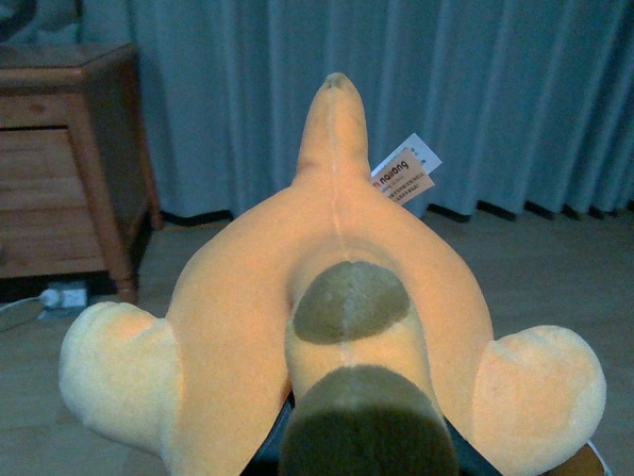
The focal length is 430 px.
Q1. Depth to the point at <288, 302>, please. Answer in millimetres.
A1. approx. 118 mm

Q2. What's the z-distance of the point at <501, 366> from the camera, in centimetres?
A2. approx. 13.0 cm

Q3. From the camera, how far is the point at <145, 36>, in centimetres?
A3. approx. 102.7 cm

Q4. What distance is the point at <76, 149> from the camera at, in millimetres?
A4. approx. 778 mm

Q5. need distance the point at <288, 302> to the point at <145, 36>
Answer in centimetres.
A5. approx. 111.9 cm

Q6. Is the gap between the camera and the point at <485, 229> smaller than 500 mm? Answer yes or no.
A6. no

